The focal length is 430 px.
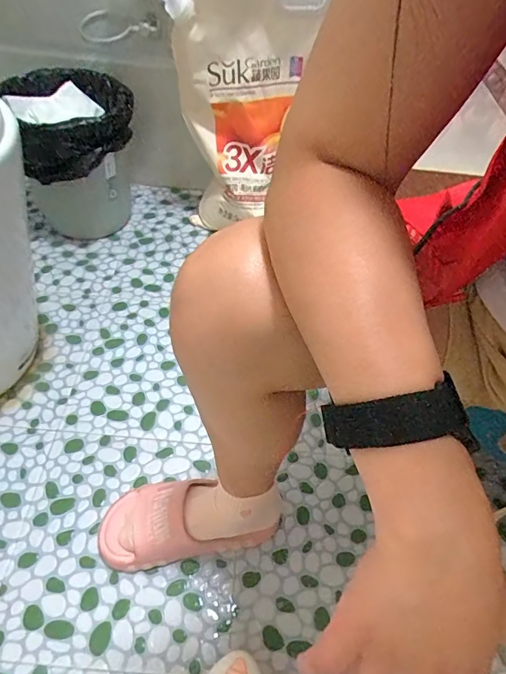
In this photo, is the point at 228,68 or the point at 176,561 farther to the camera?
the point at 228,68

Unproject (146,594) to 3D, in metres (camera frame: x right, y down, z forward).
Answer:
(-0.138, 0.335, 0.548)

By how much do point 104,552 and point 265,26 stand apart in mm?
901

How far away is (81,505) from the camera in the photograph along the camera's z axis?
2.013 ft

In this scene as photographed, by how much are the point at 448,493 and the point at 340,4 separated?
0.738ft

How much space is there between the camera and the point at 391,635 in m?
0.200

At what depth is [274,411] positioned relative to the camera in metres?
0.343

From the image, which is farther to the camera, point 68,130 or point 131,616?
point 68,130

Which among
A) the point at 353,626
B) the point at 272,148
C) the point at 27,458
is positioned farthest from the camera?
the point at 272,148

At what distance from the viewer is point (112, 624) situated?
0.525 metres

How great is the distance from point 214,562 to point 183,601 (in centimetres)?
5.9

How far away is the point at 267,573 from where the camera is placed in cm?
57.1

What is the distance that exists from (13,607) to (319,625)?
15.26 inches

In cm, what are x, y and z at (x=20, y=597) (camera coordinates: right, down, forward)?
(-29.7, 33.3, 53.7)

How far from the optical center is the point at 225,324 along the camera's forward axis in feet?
0.874

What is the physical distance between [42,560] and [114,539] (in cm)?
10.4

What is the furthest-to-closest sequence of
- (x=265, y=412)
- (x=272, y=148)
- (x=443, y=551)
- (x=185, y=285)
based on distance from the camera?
1. (x=272, y=148)
2. (x=265, y=412)
3. (x=185, y=285)
4. (x=443, y=551)

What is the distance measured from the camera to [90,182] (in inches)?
34.02

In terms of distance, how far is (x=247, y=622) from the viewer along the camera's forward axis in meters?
0.536

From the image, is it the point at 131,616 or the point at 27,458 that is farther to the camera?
the point at 27,458

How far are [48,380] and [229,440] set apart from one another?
48.9 centimetres

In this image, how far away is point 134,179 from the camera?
3.168ft

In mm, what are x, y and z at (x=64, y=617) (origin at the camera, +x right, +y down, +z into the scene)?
(-236, 351, 525)
